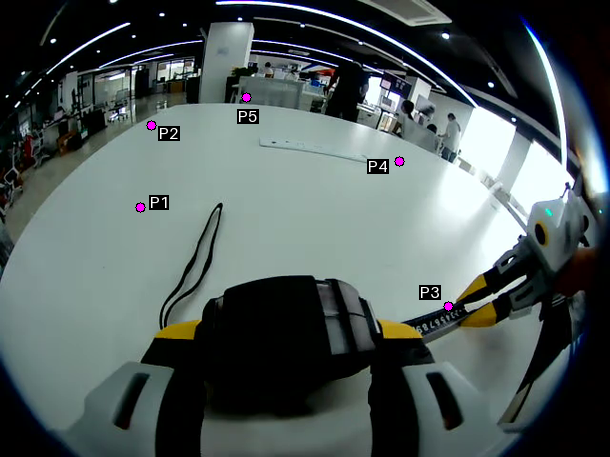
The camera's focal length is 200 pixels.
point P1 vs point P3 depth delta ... 0.030 meters
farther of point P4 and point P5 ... point P5
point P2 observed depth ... 0.436 meters
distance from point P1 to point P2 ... 0.471 meters
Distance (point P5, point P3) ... 1.649 meters
